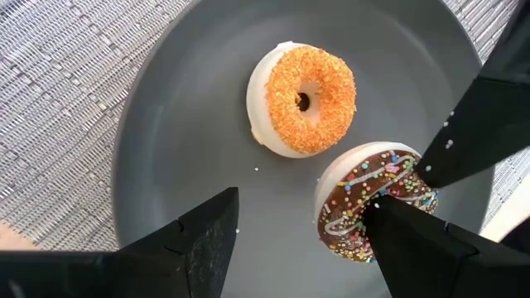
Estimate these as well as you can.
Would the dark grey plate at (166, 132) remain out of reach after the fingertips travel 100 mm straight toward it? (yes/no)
no

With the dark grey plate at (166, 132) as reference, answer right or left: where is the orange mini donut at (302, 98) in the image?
right

